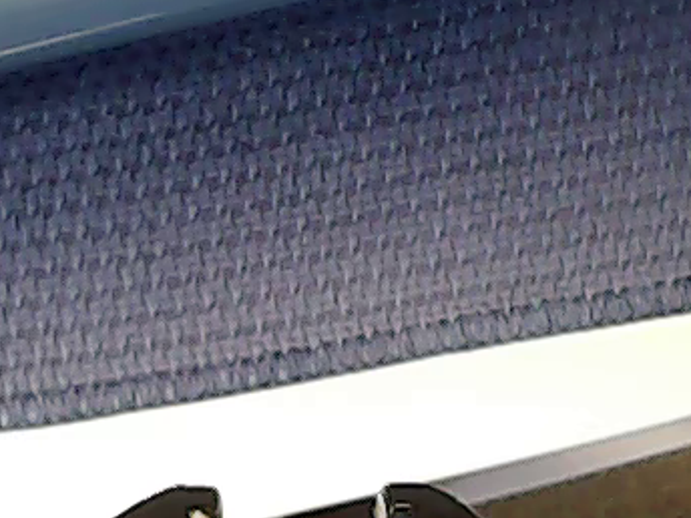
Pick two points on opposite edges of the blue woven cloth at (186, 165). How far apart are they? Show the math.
Actual span ≈ 7.9 cm
Edge pixels: (164, 38), (226, 390)
Apparent span = √((226 - 164)² + (390 - 38)²) = 357 px
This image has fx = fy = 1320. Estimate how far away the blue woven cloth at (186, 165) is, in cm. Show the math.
Depth = focal length × actual span / apparent span = 1320 × 7.9 / 357 = 29.2 cm
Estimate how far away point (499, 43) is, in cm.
28.5
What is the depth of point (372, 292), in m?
0.29
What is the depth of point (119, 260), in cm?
29.4
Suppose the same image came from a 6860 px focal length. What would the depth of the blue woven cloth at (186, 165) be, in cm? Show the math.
Depth = focal length × actual span / apparent span = 6860 × 7.9 / 357 = 151.8 cm
